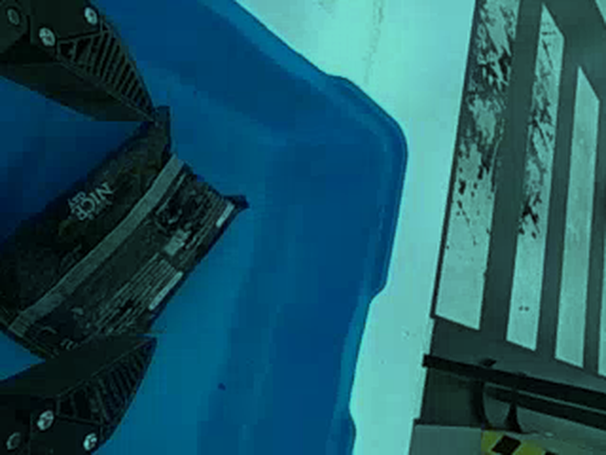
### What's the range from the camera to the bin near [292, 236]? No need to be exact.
32 cm

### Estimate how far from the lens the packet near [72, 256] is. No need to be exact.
19 cm

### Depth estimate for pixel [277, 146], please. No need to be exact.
31 cm

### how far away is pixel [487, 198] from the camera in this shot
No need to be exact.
214 cm

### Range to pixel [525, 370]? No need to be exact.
239 cm

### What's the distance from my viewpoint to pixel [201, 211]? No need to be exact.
23 cm

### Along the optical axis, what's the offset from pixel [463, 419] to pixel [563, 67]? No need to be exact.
102 cm

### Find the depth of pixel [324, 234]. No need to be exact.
30 cm

